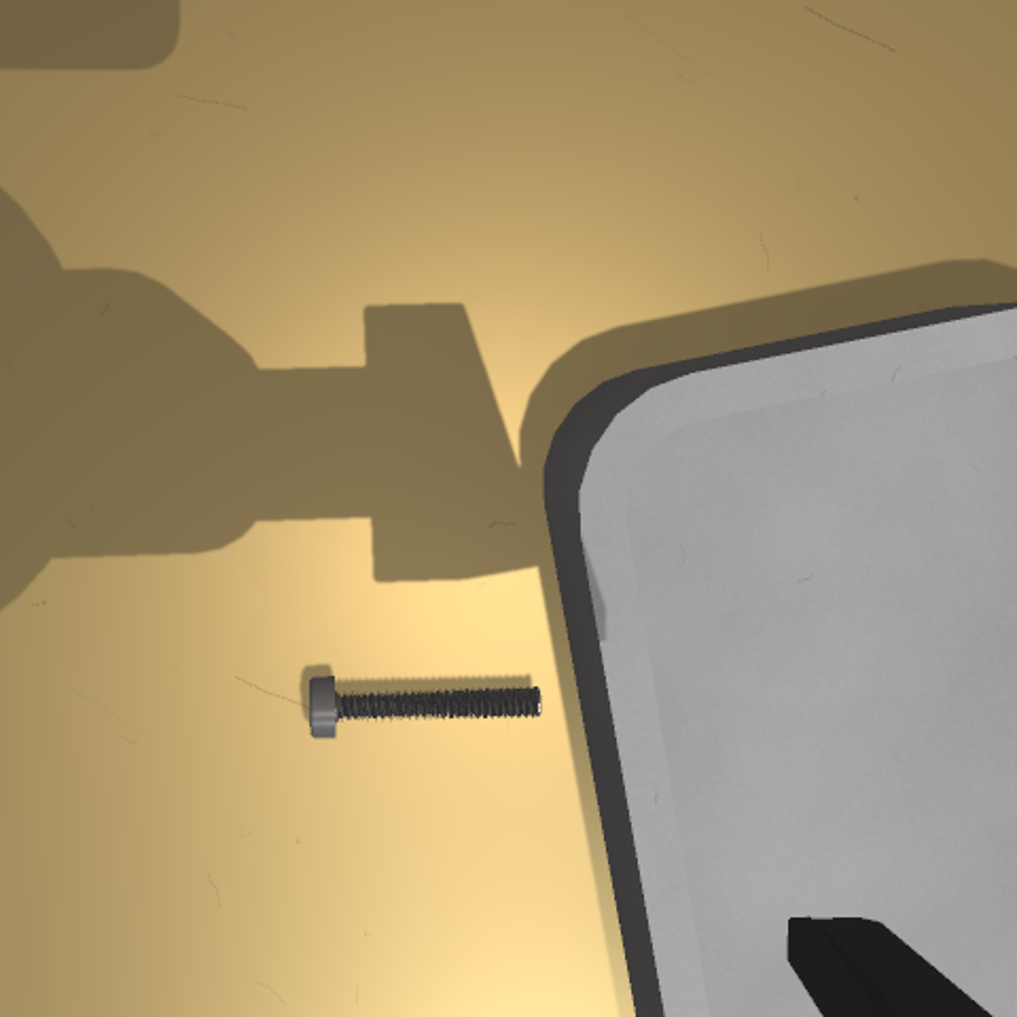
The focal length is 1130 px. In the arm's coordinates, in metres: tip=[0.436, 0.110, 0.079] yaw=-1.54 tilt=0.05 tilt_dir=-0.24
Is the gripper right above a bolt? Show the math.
Bolt: pixel (414, 704)
Going straight down, the gripper lands at: (314, 656)
Error right in the image ≈ 0.019 m
Error up in the image ≈ -0.008 m
Image right, in the arm's axes = (cos(yaw), sin(yaw)) = (cos(-1.54), sin(-1.54)) = (0.031, -1.000)
Image up, in the arm's axes = (-sin(yaw), cos(yaw)) = (1.000, 0.031)
Move = error right × image right + error up × image up = 0.019 × (0.031, -1.000) + (-0.008) × (1.000, 0.031) = (-0.007, -0.019) m
New position = tip + move = (0.436, 0.110) + (-0.007, -0.019) = (0.429, 0.091) m
Distance to move = √((-0.007)² + (-0.019)²) = 0.02025 m
Lined up (within 0.02 m)? 0.02025 ≥ 0.02, so no
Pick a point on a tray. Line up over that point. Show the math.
Tray: pixel (821, 653)
Going straight down, the gripper lands at: (314, 656)
Error right in the image ≈ 0.097 m
Error up in the image ≈ -0.002 m
Image right, in the arm's axes = (cos(yaw), sin(yaw)) = (cos(-1.54), sin(-1.54)) = (0.031, -1.000)
Image up, in the arm's axes = (-sin(yaw), cos(yaw)) = (1.000, 0.031)
Move = error right × image right + error up × image up = 0.097 × (0.031, -1.000) + (-0.002) × (1.000, 0.031) = (0.001, -0.097) m
New position = tip + move = (0.436, 0.110) + (0.001, -0.097) = (0.437, 0.013) m
Distance to move = √(0.001² + (-0.097)²) = 0.097 m
Lined up to begin with (within 0.02 m)? 0.097 ≥ 0.02, so no
